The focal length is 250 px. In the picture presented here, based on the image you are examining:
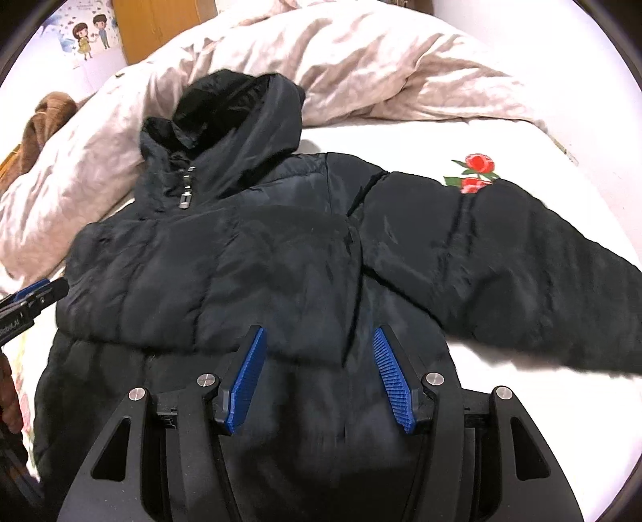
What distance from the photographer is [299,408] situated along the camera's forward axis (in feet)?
0.428

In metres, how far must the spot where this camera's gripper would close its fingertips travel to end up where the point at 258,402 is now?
0.061

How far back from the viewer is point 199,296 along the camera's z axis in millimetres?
165

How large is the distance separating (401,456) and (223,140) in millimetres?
388

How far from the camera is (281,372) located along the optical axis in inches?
5.72

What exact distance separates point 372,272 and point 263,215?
0.104 metres

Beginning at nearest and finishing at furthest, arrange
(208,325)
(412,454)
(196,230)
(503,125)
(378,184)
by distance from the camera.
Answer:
1. (412,454)
2. (208,325)
3. (196,230)
4. (378,184)
5. (503,125)

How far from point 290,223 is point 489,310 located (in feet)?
0.542

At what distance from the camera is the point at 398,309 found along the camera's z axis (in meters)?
0.161

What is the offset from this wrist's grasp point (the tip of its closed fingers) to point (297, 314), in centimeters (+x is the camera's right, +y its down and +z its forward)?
(-1.5, -0.8, 2.5)

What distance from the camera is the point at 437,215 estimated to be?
0.615 ft

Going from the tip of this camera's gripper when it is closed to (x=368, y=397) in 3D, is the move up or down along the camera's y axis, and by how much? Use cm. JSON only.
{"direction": "down", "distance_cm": 3.9}

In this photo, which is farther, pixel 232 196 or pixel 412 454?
pixel 232 196

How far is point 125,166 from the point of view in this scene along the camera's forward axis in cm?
32.6

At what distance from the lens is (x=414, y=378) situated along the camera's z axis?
2.80 inches

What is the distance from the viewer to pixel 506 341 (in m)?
0.131

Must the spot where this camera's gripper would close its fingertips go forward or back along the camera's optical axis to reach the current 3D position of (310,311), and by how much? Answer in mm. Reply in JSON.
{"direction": "forward", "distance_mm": 26}

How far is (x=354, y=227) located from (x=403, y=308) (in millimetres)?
79

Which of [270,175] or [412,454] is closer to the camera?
[412,454]

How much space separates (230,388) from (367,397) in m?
0.093

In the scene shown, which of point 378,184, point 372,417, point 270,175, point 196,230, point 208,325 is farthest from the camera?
point 270,175

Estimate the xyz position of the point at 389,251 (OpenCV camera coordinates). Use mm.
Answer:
(52, -14, 179)

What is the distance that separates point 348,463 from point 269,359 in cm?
8.3

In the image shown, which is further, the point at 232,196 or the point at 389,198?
the point at 232,196

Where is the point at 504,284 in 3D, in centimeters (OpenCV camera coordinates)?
(12.5, 1.0, 13.3)

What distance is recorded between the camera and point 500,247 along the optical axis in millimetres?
144

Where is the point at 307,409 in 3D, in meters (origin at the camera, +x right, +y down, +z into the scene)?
(-0.007, 0.083, 0.130)
